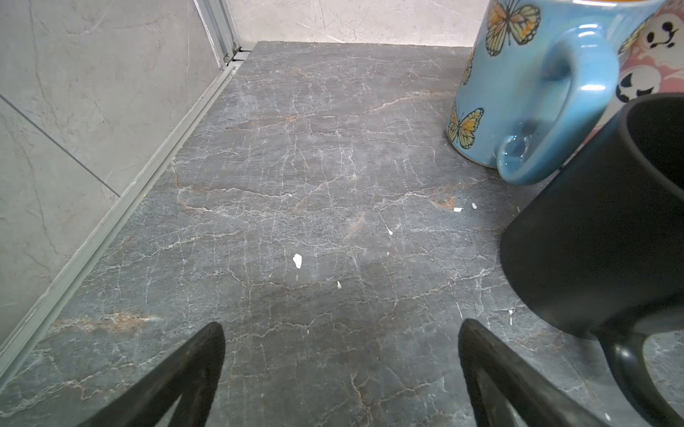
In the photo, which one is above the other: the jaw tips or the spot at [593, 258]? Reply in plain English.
The spot at [593, 258] appears above the jaw tips in the photo.
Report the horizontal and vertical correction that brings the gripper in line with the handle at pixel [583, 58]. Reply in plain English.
Needs 12.0 cm to the right and 9.4 cm up to point at the handle at pixel [583, 58].
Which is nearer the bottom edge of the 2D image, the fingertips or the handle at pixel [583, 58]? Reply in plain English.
The fingertips are nearer the bottom of the 2D image than the handle at pixel [583, 58].
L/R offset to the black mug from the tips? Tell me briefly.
I'd say 11.5 cm to the right.
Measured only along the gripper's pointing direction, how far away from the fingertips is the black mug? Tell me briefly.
About 2.6 cm along the axis.
